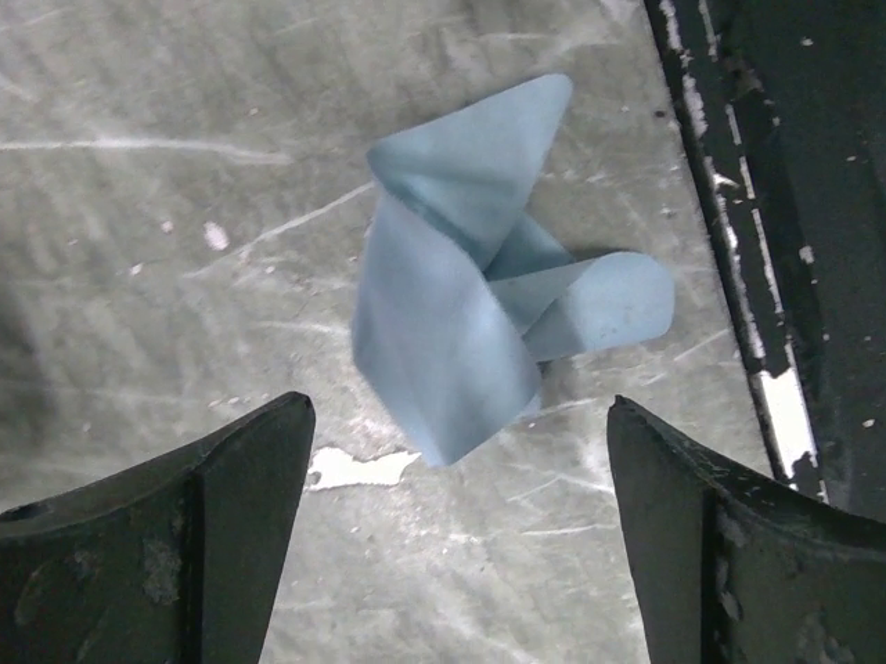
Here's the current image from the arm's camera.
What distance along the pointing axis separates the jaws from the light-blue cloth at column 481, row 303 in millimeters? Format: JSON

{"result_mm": 10}

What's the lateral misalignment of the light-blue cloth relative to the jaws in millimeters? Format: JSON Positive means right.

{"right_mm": 6}

